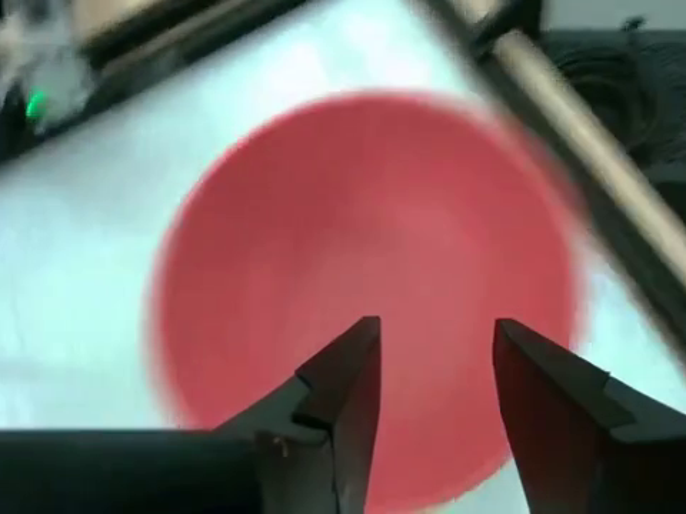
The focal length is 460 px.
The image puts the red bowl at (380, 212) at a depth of 21.9 cm.
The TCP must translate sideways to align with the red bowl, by 1.6 cm left.
